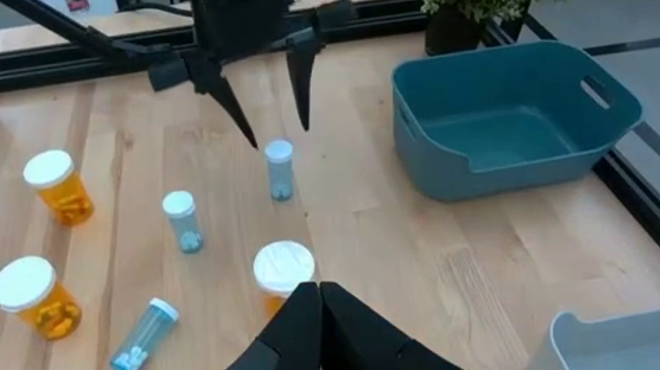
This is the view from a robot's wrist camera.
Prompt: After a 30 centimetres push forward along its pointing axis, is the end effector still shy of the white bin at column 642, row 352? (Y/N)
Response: N

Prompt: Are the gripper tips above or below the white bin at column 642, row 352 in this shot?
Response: above

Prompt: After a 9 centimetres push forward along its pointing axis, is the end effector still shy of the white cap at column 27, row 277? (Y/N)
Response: Y

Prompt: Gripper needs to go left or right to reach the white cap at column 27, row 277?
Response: left

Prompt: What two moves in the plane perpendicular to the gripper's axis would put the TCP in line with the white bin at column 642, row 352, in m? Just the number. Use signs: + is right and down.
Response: 0.266, 0.153

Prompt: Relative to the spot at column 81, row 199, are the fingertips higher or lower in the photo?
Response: lower

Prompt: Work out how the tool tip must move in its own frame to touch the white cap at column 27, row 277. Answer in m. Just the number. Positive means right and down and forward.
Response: -0.196, 0.103, 0.207

